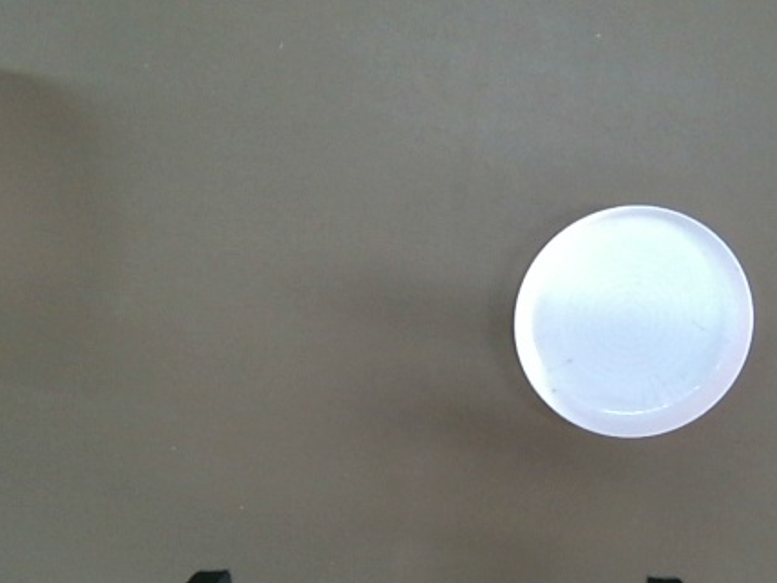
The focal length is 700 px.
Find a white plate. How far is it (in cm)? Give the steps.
Pixel: (634, 306)
Opposite edges: (515, 322), (752, 322)
Size in pixels = 752 - 515 = 237 px
Physical size ~ 18.5 cm
Distance from the camera = focal length * physical size / size in pixels = 700 * 18.5 / 237 = 54.6 cm
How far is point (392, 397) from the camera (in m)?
0.591
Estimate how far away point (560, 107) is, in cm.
53.3
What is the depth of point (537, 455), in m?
0.593
